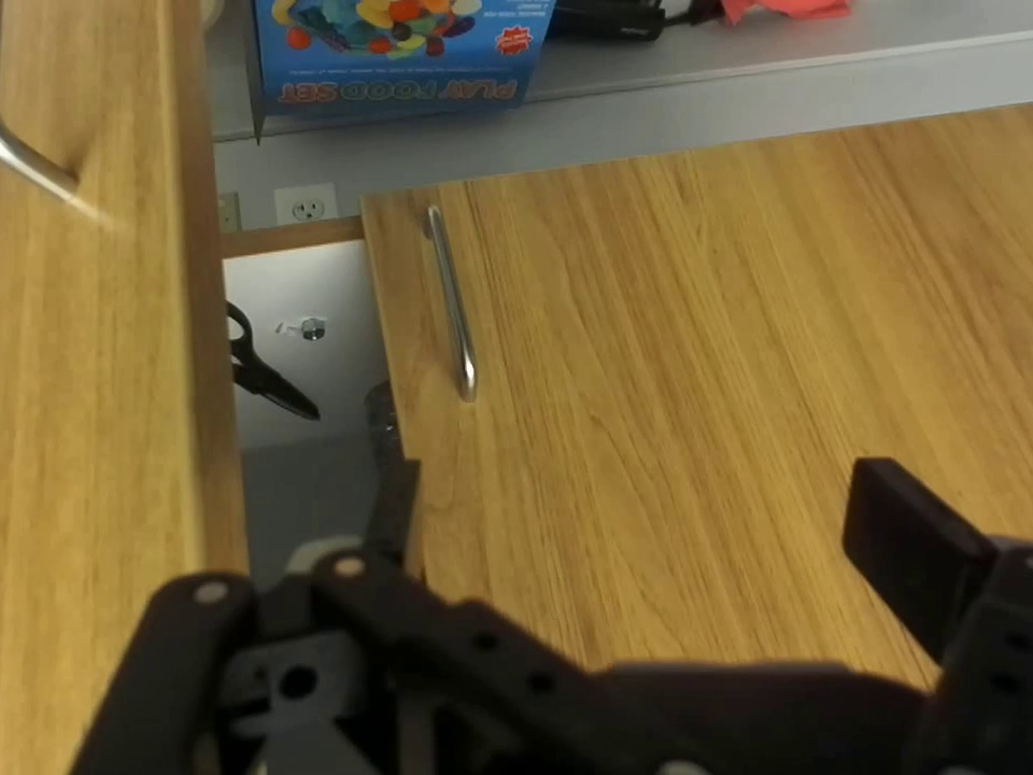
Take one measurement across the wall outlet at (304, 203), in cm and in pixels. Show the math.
Actual size ≈ 6.7 cm
Edges: (275, 207), (336, 200)
Apparent size = √((336 - 275)² + (207 - 200)²) = 61 px
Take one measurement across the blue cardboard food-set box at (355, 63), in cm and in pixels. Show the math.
Actual size ≈ 27.8 cm
Edges: (256, 63), (535, 63)
Apparent size = 535 - 256 = 279 px
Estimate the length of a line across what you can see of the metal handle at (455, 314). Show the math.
Actual size ≈ 10.5 cm
Edges: (435, 207), (472, 401)
Apparent size = √((472 - 435)² + (401 - 207)²) = 197 px
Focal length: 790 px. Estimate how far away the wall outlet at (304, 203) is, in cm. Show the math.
Distance = focal length · actual size / apparent size = 790 · 6.7 / 61 = 86.8 cm
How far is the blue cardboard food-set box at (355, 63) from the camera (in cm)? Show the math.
Distance = focal length · actual size / apparent size = 790 · 27.8 / 279 = 78.7 cm
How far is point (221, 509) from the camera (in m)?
0.182
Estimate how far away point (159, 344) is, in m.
0.191
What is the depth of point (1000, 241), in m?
0.448
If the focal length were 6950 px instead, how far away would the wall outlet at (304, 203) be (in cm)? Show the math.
Distance = focal length · actual size / apparent size = 6950 · 6.7 / 61 = 763.4 cm
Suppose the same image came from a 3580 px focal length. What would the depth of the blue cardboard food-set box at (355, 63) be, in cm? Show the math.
Distance = focal length · actual size / apparent size = 3580 · 27.8 / 279 = 356.7 cm
